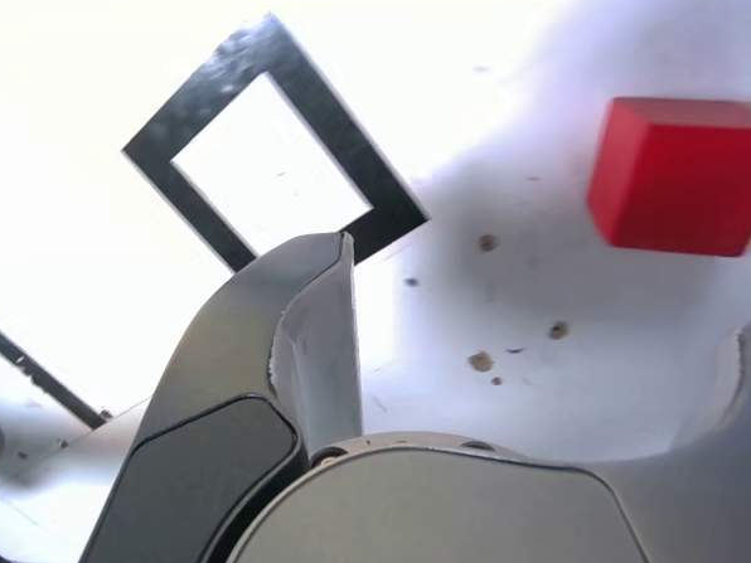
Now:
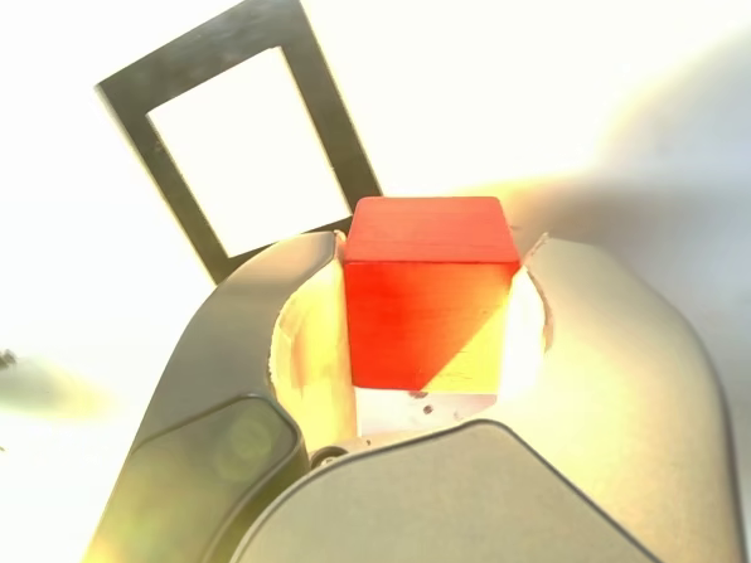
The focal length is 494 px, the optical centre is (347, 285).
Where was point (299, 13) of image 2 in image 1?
[278, 34]
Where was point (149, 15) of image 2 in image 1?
[152, 75]
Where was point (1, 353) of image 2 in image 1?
[98, 411]
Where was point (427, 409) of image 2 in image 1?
[493, 381]
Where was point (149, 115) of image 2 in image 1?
[173, 160]
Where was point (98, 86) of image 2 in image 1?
[123, 150]
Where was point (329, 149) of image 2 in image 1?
[335, 150]
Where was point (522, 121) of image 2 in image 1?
[508, 73]
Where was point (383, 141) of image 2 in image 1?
[383, 129]
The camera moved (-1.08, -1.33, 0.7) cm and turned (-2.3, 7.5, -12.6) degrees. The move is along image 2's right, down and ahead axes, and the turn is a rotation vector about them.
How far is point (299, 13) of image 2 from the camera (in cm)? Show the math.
Match in image 1: (278, 34)
Lens distortion: small
With the camera's turn undone = (278, 34) rotated by (2.3, -7.5, 12.6) degrees = (271, -13)
Parallax in x = 271 - 299 = -28 px
Pixels from centre = 271 - 347 = -76 px
Depth = (focal length * move right - pixels from centre * move ahead) / parallax = (494 * (-1.08) - (-76) * 0.7) / (-28) = (-533.52 - (-53.2)) / (-28) = -480.32 / (-28) = 17.2 cm
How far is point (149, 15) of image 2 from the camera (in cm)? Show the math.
Match in image 1: (152, 75)
Lens distortion: small
With the camera's turn undone = (152, 75) rotated by (2.3, -7.5, 12.6) degrees = (127, -10)
Parallax in y = -10 - 15 = -25 px
Pixels from centre = -10 - 285 = -295 px
Depth = (focal length * move down - pixels from centre * move ahead) / parallax = (494 * (-1.33) - (-295) * 0.7) / (-25) = (-657.02 - (-206.5)) / (-25) = -450.52 / (-25) = 18.0 cm
